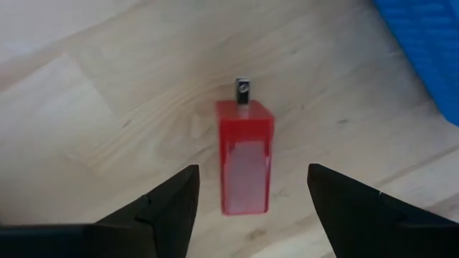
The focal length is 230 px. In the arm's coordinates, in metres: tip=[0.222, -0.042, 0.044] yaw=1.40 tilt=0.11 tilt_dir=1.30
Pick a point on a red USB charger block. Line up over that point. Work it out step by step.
Red USB charger block: at (246, 119)
Going straight down, the gripper lands at: (251, 168)
Error right in the picture ≈ -0.003 m
Error up in the picture ≈ 0.025 m
Picture right, in the arm's axes = (cos(yaw), sin(yaw)) = (cos(1.40), sin(1.40)) = (0.170, 0.985)
Picture up, in the arm's axes = (-sin(yaw), cos(yaw)) = (-0.985, 0.170)
Move = error right × picture right + error up × picture up = -0.003 × (0.170, 0.985) + 0.025 × (-0.985, 0.170) = (-0.025, 0.001) m
Target = tip + move = (0.222, -0.042) + (-0.025, 0.001) = (0.197, -0.041) m
Length of the move = √((-0.025)² + 0.001²) = 0.025 m
Lined up before moving (within 0.02 m)? 0.025 ≥ 0.02, so no
